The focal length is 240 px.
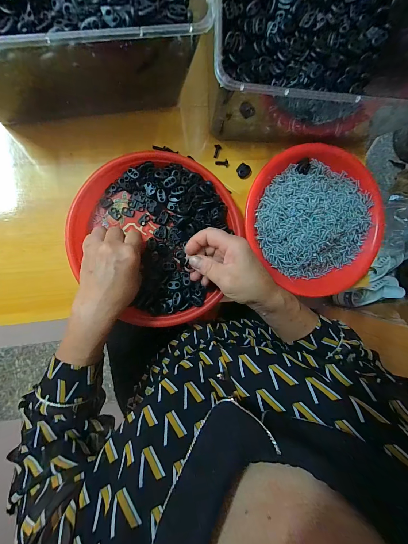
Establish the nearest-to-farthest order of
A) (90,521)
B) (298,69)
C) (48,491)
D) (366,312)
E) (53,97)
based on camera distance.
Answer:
(90,521)
(48,491)
(53,97)
(298,69)
(366,312)

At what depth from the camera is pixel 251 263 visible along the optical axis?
0.27 m

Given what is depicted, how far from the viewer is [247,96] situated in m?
0.36

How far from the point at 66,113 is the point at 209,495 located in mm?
438

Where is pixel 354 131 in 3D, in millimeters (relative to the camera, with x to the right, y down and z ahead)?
(231, -216, 373)

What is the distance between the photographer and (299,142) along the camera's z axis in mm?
357

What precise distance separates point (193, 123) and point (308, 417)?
52.9 centimetres

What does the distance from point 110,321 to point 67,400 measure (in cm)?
10.0

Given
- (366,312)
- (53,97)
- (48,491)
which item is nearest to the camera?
(48,491)

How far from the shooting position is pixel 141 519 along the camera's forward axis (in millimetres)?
183

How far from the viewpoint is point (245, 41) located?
34.3 centimetres

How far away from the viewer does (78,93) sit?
31.5cm

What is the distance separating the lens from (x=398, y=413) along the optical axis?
0.22 meters

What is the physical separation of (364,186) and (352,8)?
0.779 feet

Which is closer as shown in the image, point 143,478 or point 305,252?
point 143,478

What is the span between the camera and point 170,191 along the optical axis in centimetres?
33.9

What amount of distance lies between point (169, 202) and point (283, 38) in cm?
27.4

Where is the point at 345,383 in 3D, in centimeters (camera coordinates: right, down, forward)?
(15.4, 12.1, 26.5)

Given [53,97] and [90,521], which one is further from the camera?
[53,97]

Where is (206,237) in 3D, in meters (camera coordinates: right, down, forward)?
(0.002, -0.041, 0.289)

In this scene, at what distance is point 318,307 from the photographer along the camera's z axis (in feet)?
3.32

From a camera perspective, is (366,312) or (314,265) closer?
(314,265)

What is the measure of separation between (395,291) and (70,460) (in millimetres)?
1039
